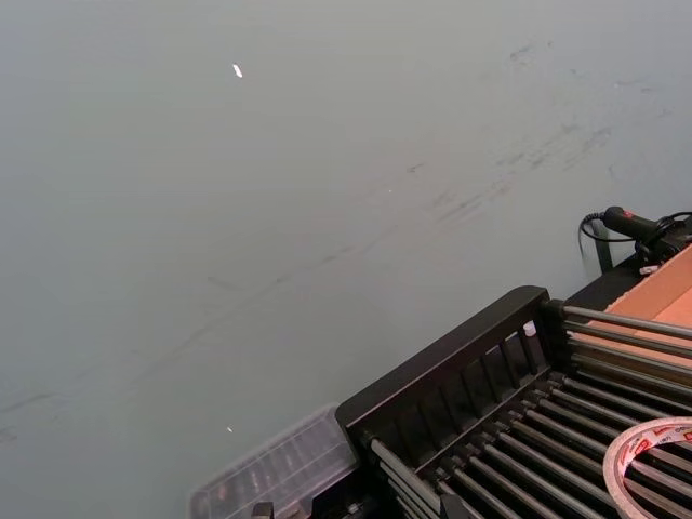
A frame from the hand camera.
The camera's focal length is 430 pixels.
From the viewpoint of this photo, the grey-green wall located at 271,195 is 42.9 cm away.
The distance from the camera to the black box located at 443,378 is 40.1 cm.
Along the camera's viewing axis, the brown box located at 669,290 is 44.8 cm out.
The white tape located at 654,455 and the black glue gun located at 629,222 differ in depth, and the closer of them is the white tape.
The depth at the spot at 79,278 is 39.3 cm.
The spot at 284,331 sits 47.0 cm from the camera.
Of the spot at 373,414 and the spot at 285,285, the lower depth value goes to the spot at 373,414.
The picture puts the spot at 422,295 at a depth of 52.4 cm.
